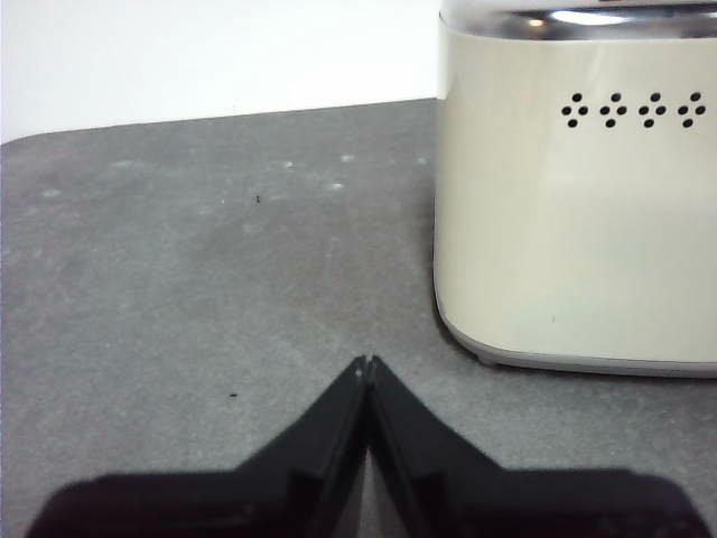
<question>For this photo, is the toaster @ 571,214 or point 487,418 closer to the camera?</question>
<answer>Closer: the toaster @ 571,214</answer>
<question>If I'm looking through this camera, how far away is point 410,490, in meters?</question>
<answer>0.074 meters from the camera.</answer>
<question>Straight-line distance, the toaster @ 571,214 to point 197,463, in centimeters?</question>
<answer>approx 20.5 centimeters</answer>
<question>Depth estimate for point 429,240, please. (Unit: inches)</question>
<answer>Around 15.8 inches.</answer>
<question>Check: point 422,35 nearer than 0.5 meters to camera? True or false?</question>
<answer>false</answer>
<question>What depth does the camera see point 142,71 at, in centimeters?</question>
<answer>Depth: 67.2 centimeters.</answer>
